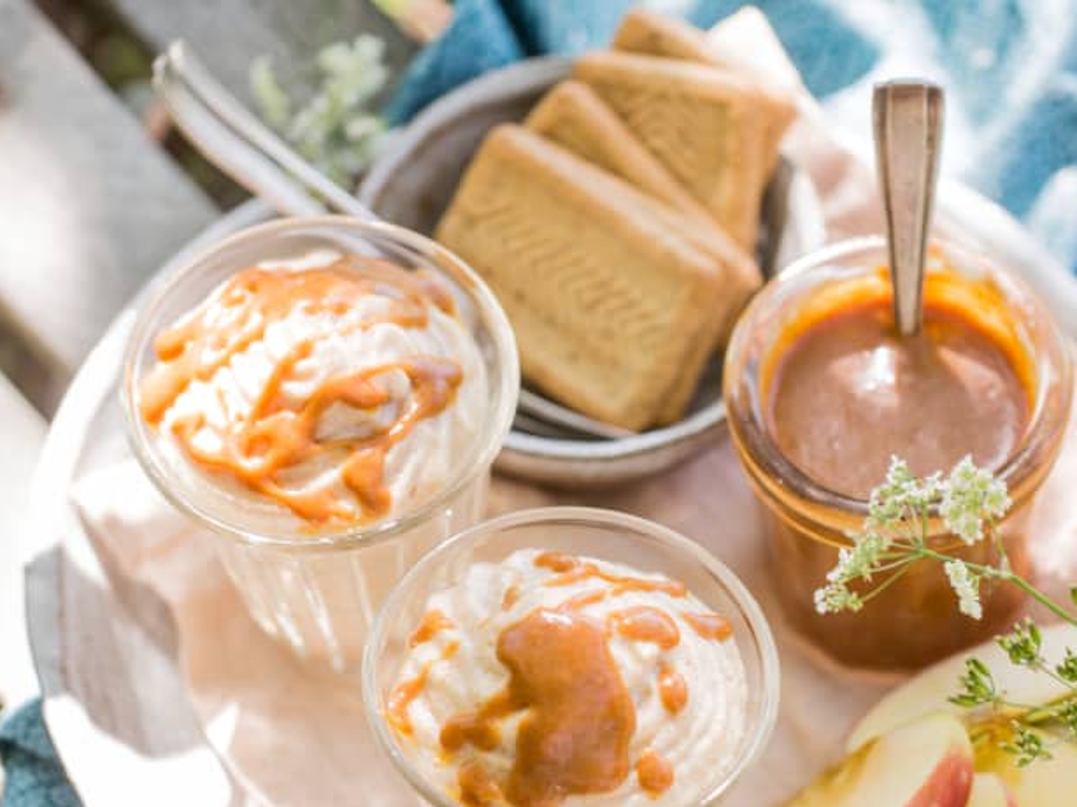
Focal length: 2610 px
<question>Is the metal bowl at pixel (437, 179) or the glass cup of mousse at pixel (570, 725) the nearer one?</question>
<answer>The glass cup of mousse, I think.</answer>
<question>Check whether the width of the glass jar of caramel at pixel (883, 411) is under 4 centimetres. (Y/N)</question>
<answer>N.</answer>
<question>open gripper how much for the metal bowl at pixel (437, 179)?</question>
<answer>Just about 10.9 centimetres.</answer>
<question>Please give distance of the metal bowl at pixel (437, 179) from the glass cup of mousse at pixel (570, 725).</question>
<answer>The distance is about 19.5 centimetres.</answer>
